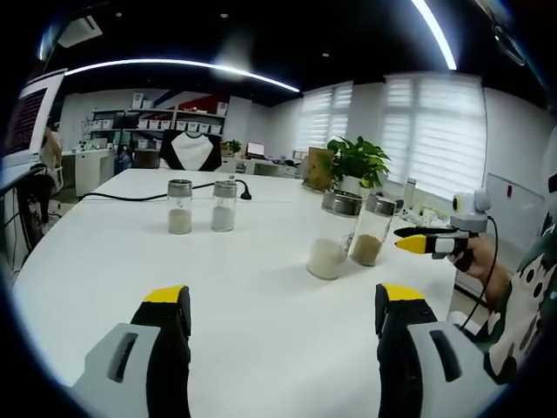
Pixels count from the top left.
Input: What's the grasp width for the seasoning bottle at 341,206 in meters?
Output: Just about 0.046 meters.
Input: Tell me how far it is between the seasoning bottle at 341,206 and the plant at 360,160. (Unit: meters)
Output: 0.764 meters or so.
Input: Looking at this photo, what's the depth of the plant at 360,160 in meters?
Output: Depth: 0.871 meters.
